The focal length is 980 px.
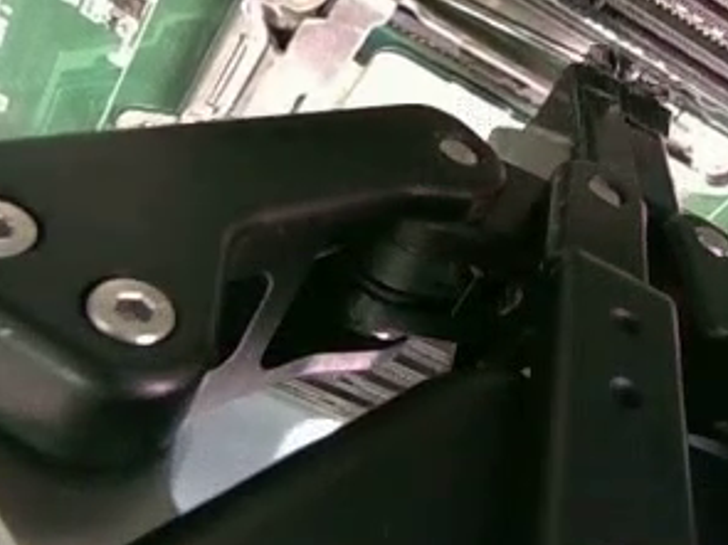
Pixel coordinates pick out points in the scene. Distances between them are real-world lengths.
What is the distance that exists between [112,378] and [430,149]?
0.05 m

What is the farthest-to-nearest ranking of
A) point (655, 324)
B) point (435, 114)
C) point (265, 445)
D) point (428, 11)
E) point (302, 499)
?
point (265, 445) → point (428, 11) → point (435, 114) → point (655, 324) → point (302, 499)

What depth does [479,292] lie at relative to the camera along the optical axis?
0.11 m

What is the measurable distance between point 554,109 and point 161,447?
0.292ft

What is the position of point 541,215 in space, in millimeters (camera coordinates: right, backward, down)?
(21, -117, -7)

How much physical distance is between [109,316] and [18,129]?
0.463ft

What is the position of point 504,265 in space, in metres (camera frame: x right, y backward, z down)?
(0.016, -0.113, -0.001)

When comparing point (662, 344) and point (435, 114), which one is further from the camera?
point (435, 114)

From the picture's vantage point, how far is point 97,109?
194mm

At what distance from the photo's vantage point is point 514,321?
0.10 m

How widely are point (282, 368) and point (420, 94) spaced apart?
0.07 meters

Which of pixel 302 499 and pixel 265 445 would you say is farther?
pixel 265 445

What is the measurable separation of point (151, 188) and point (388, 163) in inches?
1.05

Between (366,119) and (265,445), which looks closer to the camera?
(366,119)

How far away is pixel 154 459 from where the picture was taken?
7.9 centimetres

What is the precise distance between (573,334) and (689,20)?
8.7 centimetres

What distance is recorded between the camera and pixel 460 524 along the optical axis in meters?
0.07

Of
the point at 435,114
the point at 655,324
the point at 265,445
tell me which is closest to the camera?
the point at 655,324

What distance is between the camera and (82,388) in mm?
71

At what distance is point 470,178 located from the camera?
10.8cm

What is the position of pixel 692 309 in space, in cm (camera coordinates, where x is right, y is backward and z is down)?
(3.7, -10.7, 0.4)

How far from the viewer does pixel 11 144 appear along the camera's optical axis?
0.08 meters

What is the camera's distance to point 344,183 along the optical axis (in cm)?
9.8
